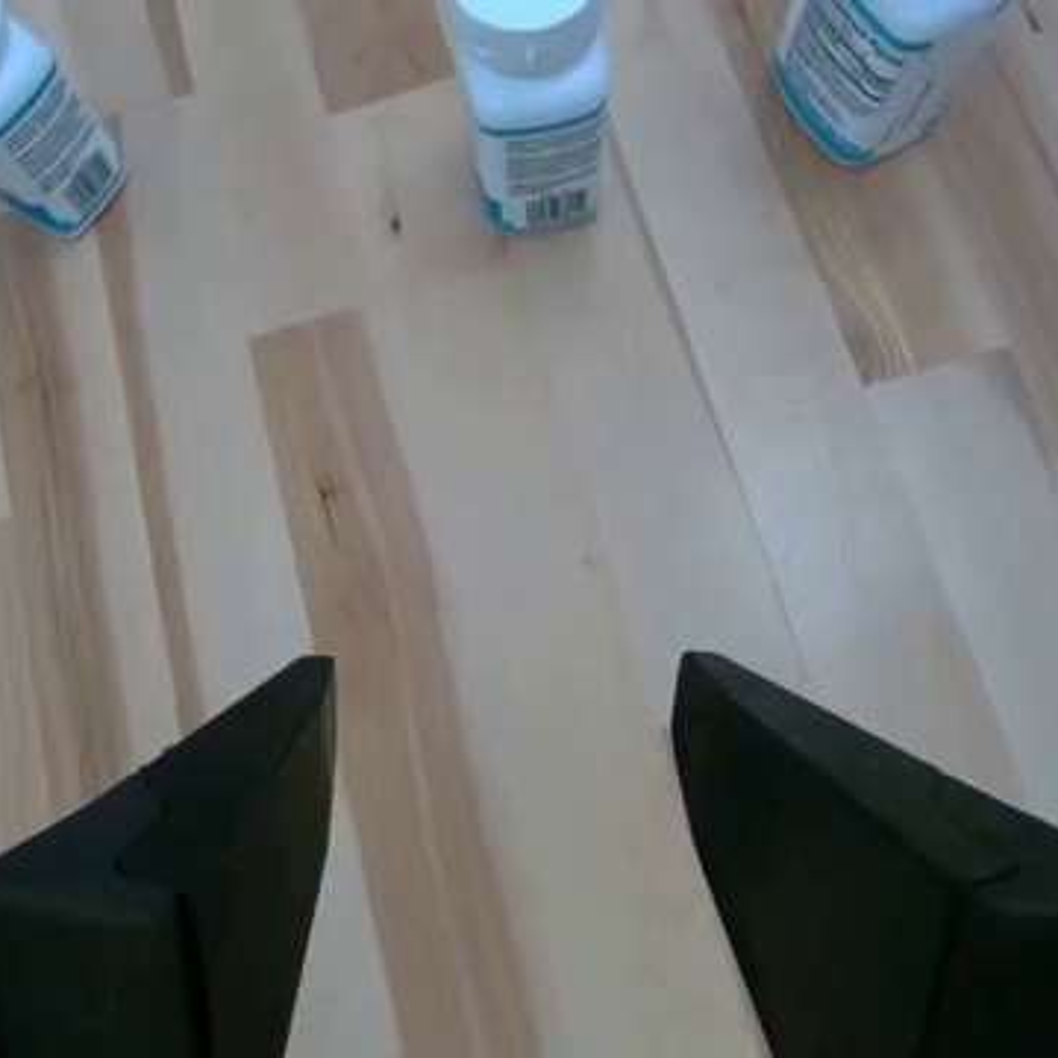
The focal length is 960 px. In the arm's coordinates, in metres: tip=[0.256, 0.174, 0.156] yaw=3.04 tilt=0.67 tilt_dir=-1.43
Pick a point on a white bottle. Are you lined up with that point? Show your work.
White bottle: at (521, 48)
Going straight down, the gripper lands at: (573, 768)
Gap right in the image ≈ -0.002 m
Gap up in the image ≈ 0.169 m
Image right, in the arm's axes = (cos(yaw), sin(yaw)) = (cos(3.04), sin(3.04)) = (-0.995, 0.101)
Image up, in the arm's axes = (-sin(yaw), cos(yaw)) = (-0.101, -0.995)
Move = gap right × image right + gap up × image up = -0.002 × (-0.995, 0.101) + 0.169 × (-0.101, -0.995) = (-0.015, -0.168) m
Goal = tip + move = (0.256, 0.174) + (-0.015, -0.168) = (0.241, 0.006) m
Distance to move = √((-0.015)² + (-0.168)²) = 0.169 m
Lined up (within 0.02 m)? 0.169 ≥ 0.02, so no
